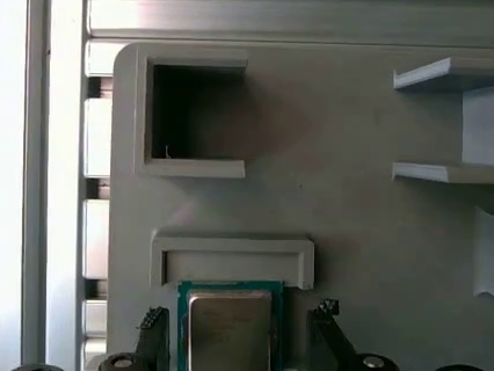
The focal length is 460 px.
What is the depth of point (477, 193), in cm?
17.7
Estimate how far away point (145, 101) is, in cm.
13.6
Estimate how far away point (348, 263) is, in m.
0.176
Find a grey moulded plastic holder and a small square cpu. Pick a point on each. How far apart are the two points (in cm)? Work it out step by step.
Grey moulded plastic holder: at (178, 75), depth ≈ 15.7 cm
Small square cpu: at (231, 319), depth ≈ 16.1 cm
Offset in the image plane ≈ 8.7 cm
Depth offset = 16.1 - 15.7 = 0.4 cm
Distance = sqrt(offset in the image plane^2 + depth offset^2) = sqrt(8.7^2 + 0.4^2) = 8.7 cm
